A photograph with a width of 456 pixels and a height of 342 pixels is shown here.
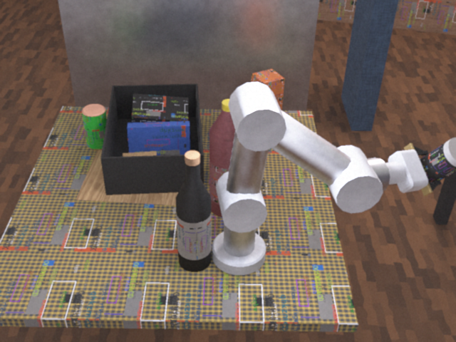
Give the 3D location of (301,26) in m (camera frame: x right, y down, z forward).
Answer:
(0.242, -0.478, 1.873)

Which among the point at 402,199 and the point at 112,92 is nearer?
the point at 112,92

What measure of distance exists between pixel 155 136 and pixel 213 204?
29.5 centimetres

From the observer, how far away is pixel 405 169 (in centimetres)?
118.6

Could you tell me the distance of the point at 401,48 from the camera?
391.3cm

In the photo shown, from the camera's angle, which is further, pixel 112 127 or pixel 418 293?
pixel 418 293

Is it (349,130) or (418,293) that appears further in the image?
(349,130)

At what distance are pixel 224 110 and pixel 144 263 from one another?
15.56 inches

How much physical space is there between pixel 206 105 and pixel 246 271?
3.014ft

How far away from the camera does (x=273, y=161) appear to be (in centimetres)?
163.4

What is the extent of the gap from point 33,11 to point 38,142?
1.83m

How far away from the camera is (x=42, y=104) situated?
3221mm

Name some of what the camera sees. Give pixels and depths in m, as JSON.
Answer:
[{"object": "bottle", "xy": [193, 218], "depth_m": 1.187}, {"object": "box", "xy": [159, 137], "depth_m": 1.595}]

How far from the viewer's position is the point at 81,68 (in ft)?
6.46

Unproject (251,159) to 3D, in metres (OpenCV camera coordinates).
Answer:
(0.046, -0.023, 1.116)

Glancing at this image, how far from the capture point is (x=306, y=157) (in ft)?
3.59

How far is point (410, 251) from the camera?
2337 mm

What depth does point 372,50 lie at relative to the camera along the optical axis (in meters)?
2.77
